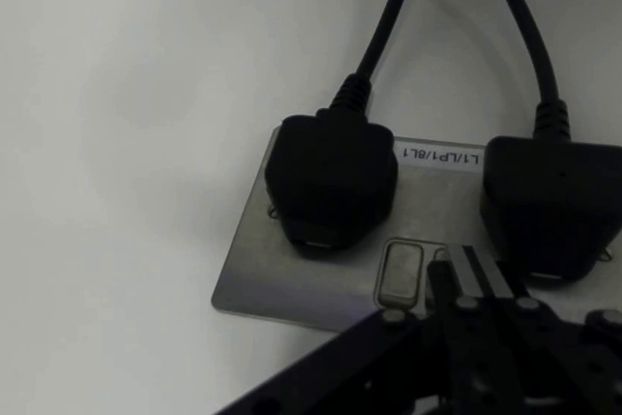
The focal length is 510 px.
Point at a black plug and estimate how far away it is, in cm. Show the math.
Location: (331, 163)
Edges: (269, 197), (393, 141)
Size in pixels = √((393 - 269)² + (197 - 141)²) = 136 px
Actual size ≈ 4.9 cm
Depth = focal length × actual size / size in pixels = 510 × 4.9 / 136 = 18.4 cm
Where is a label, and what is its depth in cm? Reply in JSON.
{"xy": [426, 154], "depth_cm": 20.9}
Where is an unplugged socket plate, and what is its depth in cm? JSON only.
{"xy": [317, 290], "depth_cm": 18.0}
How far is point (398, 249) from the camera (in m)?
0.19
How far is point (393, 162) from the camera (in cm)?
19.2
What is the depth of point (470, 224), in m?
0.19
